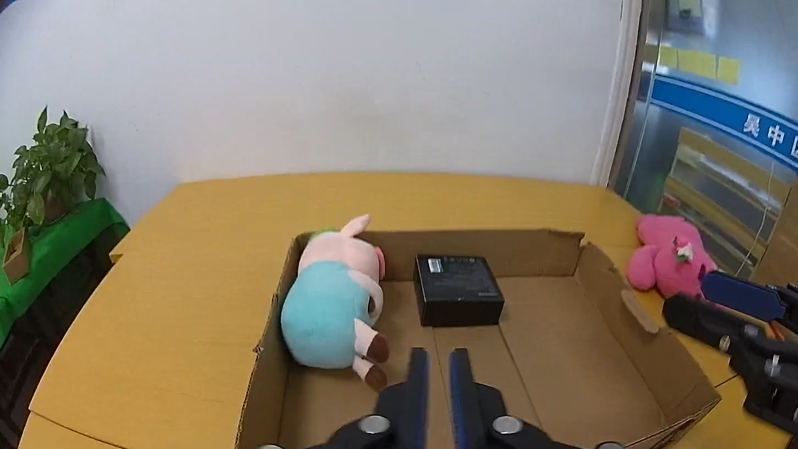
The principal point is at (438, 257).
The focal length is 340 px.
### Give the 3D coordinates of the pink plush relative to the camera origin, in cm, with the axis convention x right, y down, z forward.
(41.6, -1.1, 49.8)

